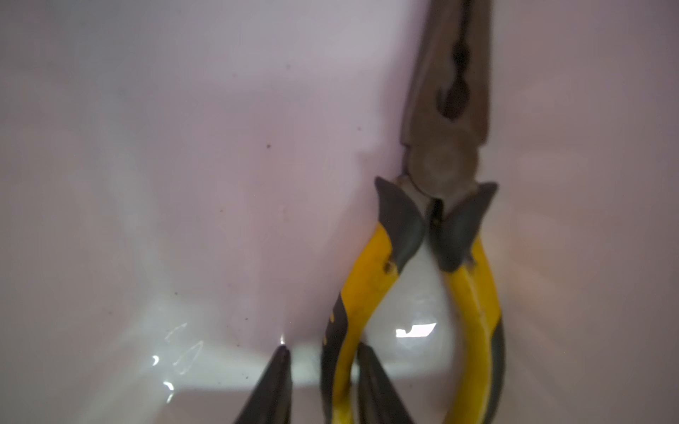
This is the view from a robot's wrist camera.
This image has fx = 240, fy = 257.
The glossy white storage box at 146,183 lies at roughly 8.1 cm from the camera.
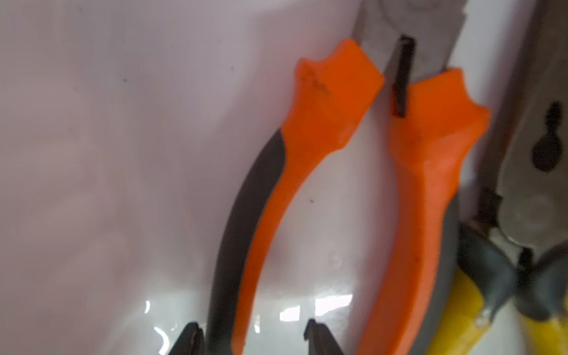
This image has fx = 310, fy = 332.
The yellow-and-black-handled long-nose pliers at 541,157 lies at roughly 9.2 cm from the camera.
